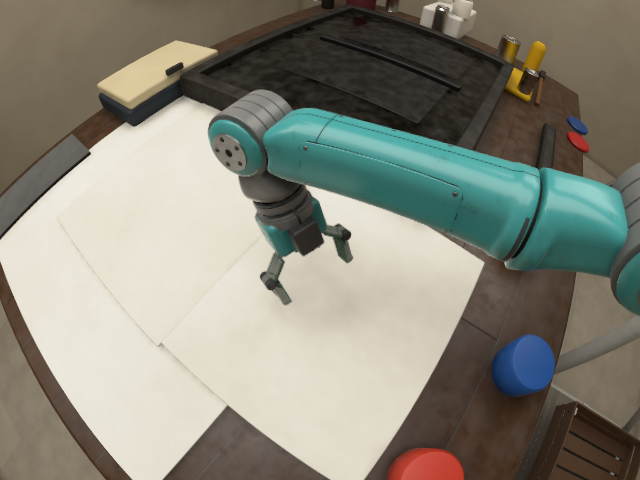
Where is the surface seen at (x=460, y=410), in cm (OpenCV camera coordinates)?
(22.6, 27.4, 43.6)

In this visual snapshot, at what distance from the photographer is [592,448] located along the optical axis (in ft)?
2.417

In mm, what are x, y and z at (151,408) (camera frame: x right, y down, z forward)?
(-264, 264, 410)

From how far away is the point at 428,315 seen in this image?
0.520 meters

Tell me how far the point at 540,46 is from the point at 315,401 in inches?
60.81

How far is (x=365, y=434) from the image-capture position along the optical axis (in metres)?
0.412

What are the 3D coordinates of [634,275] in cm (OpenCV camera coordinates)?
(21.8, 2.5, 14.7)

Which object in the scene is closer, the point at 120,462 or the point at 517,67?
the point at 120,462

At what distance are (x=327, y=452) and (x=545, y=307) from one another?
19.65 inches

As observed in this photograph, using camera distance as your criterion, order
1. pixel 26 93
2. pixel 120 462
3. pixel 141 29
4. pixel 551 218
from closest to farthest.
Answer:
pixel 551 218
pixel 120 462
pixel 26 93
pixel 141 29

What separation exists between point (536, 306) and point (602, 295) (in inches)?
59.74

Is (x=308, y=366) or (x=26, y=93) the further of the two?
(x=26, y=93)

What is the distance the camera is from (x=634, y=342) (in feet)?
3.962

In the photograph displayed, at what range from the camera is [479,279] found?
0.568 metres

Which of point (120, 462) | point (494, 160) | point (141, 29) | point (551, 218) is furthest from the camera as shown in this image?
point (141, 29)

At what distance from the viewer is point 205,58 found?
839mm

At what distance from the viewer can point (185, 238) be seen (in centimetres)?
57.7

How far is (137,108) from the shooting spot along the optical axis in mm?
746

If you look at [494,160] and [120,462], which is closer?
[494,160]

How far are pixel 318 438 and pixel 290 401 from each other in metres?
0.070

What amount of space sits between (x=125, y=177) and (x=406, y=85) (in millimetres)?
780

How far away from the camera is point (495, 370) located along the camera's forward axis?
1.497 ft

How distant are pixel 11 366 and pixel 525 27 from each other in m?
3.972
